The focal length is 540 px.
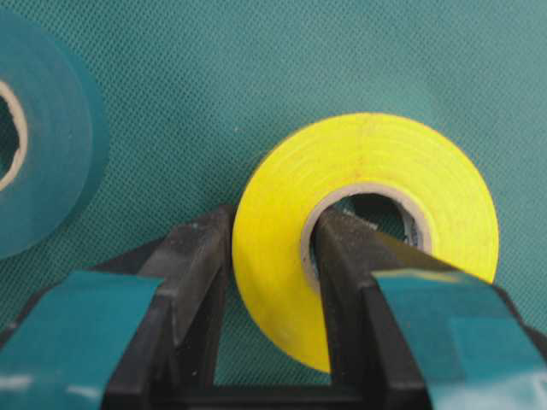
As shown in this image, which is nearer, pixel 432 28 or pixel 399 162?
pixel 399 162

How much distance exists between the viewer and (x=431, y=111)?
165 millimetres

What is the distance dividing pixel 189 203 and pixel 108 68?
4.6 cm

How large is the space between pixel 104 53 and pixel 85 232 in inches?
2.12

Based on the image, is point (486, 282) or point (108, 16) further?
point (108, 16)

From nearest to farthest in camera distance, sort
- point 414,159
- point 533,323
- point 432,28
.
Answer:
1. point 533,323
2. point 414,159
3. point 432,28

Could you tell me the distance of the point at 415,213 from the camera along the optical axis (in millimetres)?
140

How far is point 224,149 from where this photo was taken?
164 millimetres

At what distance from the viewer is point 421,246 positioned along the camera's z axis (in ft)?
0.422

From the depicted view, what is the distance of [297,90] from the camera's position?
0.533 ft

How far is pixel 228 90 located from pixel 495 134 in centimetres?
8.3

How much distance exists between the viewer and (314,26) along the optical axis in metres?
0.160

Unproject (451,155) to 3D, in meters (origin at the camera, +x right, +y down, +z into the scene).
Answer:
(0.047, -0.012, 0.137)

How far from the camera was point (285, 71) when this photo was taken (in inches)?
6.35

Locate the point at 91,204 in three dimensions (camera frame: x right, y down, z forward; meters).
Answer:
(-0.053, 0.001, 0.164)

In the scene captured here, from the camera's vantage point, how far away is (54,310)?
88mm

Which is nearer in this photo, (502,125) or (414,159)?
(414,159)

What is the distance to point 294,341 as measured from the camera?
14.4cm

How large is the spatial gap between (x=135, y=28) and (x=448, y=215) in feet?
0.335

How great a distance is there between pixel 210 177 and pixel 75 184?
0.128 feet

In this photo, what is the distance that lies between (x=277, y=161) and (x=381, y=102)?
4.7 cm

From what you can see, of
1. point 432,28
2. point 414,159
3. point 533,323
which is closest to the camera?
point 533,323

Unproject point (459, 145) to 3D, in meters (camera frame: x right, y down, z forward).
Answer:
(0.060, -0.017, 0.167)
